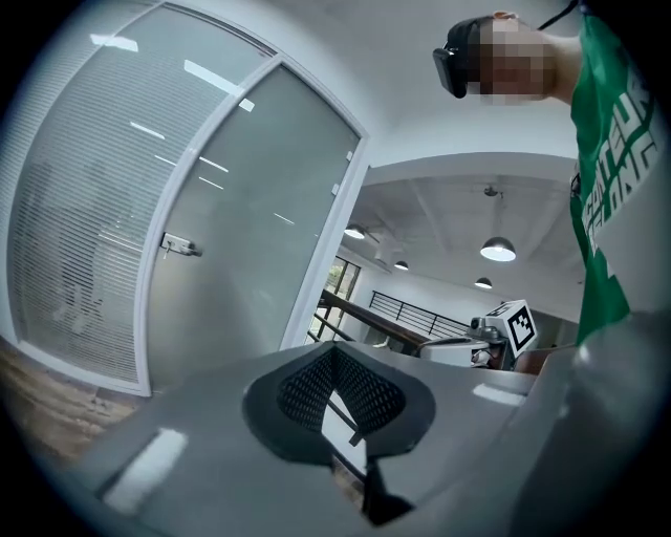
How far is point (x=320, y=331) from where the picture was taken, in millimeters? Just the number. 6261
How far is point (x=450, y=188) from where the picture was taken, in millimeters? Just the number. 2553
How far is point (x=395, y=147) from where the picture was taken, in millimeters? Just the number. 1149
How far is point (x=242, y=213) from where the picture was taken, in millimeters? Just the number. 754
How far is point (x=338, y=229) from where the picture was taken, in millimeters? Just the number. 1134
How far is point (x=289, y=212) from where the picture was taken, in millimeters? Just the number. 926
